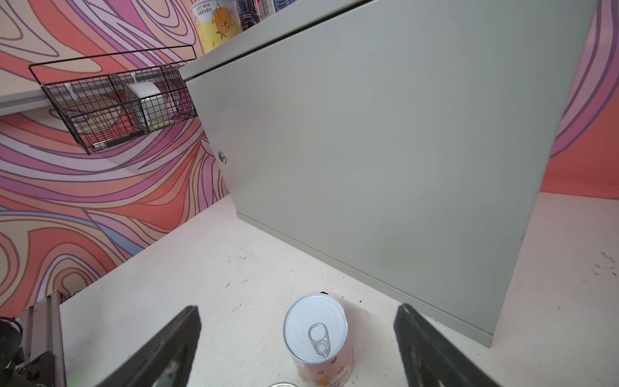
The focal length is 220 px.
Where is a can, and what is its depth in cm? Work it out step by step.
Pixel: (317, 339)
Opposite edges: (287, 346), (347, 336)
Size in pixels = sqrt((347 - 287)**2 + (346 - 336)**2) = 61 px
Actual size ~ 6.6 cm
Depth = focal length * actual size / size in pixels = 220 * 6.6 / 61 = 23.8 cm
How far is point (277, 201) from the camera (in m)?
0.416
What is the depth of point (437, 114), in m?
0.173
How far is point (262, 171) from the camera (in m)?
0.404
